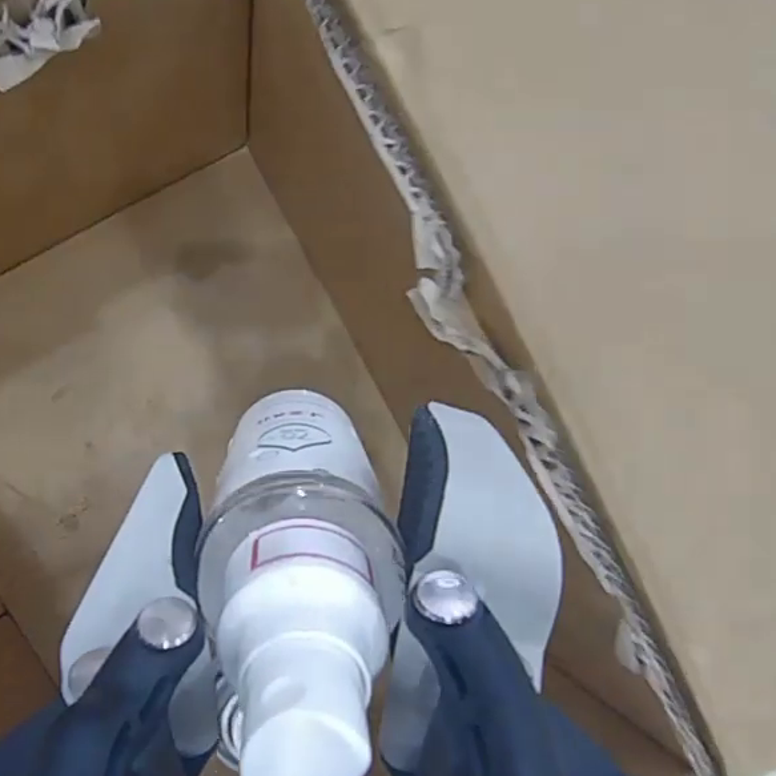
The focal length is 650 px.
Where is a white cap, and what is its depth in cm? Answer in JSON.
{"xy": [306, 691], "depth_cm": 7.6}
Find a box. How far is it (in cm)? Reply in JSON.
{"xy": [531, 105], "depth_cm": 17.2}
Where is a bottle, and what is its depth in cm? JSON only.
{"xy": [300, 559], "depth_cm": 8.9}
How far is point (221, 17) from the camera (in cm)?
21.7
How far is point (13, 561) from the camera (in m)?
0.314
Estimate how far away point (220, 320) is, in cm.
32.2
